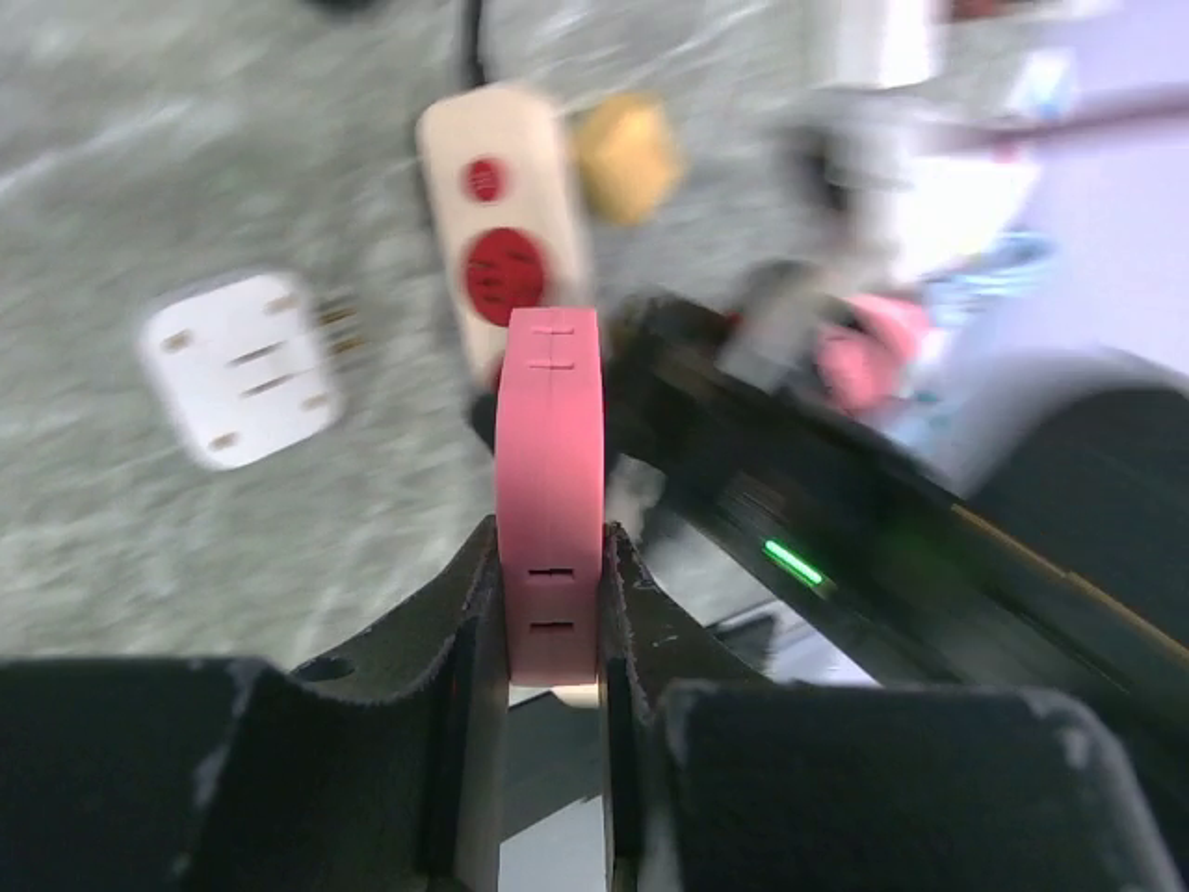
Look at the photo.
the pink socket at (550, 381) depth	12.5 cm
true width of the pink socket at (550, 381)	1.7 cm
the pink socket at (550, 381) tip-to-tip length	7.0 cm
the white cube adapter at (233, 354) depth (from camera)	25.2 cm
